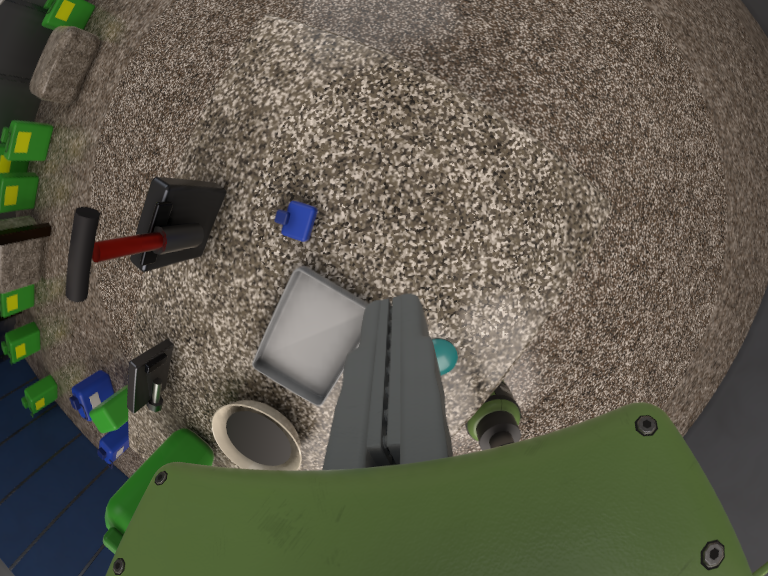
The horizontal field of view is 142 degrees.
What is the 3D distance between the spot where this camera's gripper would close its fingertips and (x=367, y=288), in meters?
0.324

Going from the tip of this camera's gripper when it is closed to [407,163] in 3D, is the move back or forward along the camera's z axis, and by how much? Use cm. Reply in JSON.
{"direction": "forward", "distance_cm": 27.4}

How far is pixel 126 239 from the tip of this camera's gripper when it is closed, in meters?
0.308

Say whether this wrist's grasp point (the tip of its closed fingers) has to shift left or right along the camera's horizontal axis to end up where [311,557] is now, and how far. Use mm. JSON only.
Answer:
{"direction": "left", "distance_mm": 17}

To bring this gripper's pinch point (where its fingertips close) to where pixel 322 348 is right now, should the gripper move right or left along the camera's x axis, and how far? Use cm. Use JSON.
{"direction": "left", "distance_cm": 10.7}

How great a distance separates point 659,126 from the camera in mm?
978

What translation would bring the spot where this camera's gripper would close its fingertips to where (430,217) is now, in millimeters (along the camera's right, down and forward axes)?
(61, -107, 290)

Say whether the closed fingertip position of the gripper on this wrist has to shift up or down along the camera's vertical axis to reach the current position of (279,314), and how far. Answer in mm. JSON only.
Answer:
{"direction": "down", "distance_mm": 38}

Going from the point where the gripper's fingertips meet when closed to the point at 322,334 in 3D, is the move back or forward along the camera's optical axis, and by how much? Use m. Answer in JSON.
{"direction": "forward", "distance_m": 0.343}

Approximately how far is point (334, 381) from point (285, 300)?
0.507ft

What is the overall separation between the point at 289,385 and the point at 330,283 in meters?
0.198

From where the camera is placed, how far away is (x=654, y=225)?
1107 millimetres

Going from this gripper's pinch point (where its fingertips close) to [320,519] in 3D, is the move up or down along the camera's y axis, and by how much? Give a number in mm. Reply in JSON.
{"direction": "down", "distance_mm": 30}

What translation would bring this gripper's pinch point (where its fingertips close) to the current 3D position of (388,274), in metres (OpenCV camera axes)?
(0.000, -0.025, 0.315)

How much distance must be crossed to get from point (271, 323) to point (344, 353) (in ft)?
0.418

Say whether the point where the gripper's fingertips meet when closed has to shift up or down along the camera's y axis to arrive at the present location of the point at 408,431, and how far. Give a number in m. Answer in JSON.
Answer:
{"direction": "down", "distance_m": 0.027}

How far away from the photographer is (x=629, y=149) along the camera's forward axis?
103.8cm

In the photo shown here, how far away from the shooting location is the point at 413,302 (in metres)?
0.115

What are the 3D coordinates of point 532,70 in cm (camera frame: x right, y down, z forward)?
(64.8, -95.0, 101.0)

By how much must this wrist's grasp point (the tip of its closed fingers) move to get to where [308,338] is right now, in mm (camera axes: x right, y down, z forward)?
(-130, 78, 347)
